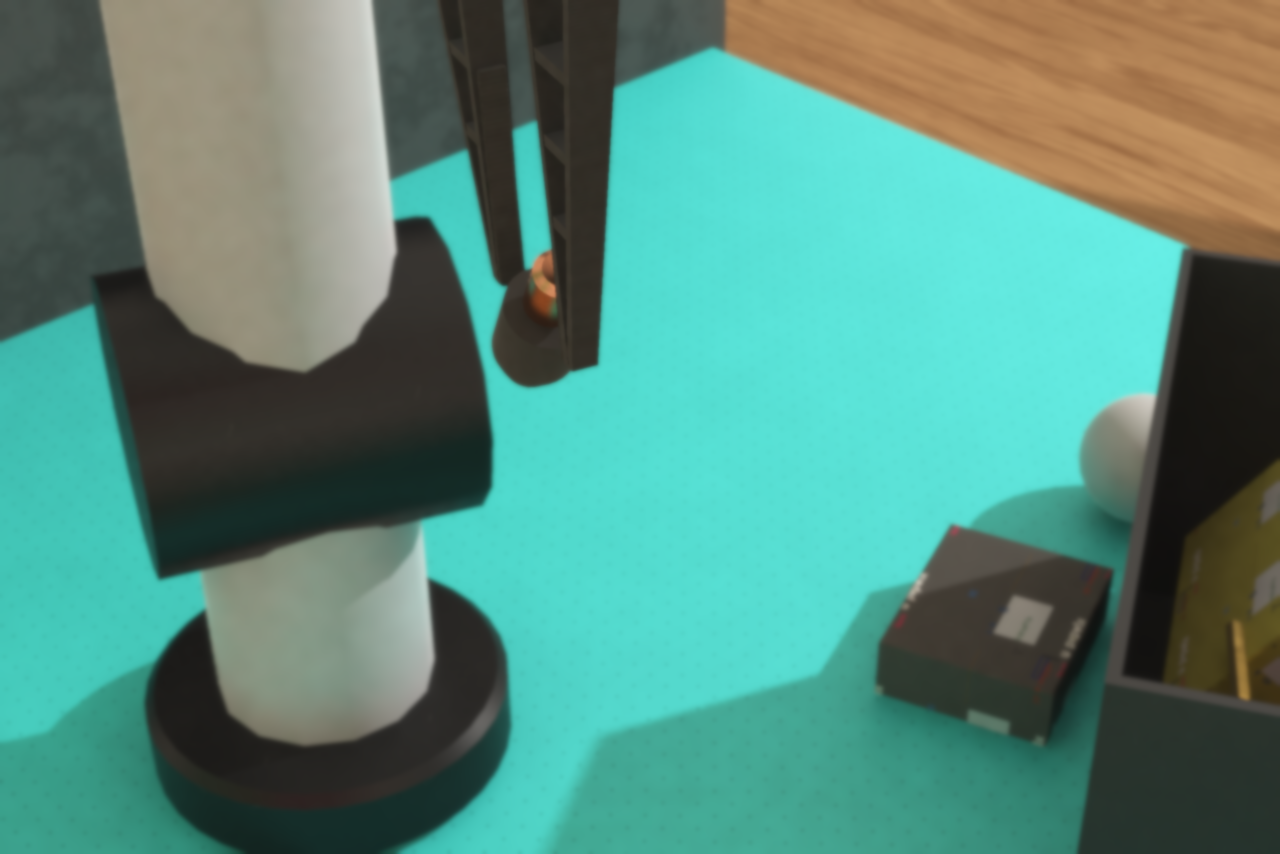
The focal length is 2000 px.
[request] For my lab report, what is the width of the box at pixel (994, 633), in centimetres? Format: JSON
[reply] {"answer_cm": 7.7}
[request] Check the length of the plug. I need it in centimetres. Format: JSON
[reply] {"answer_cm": 2.1}
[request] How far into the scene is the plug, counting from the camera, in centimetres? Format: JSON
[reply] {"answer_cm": 34.4}
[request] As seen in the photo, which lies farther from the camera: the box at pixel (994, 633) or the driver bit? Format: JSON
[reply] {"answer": "box"}
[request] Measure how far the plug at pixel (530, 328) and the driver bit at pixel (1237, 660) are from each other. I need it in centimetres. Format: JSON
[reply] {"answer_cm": 39.0}
